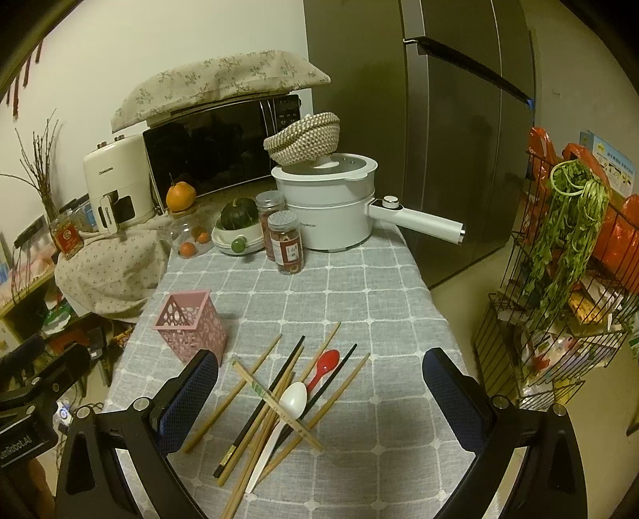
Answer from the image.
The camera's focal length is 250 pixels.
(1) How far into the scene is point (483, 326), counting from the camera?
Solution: 567 mm
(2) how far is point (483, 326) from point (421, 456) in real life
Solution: 490 mm
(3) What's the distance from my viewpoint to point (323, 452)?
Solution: 237 mm
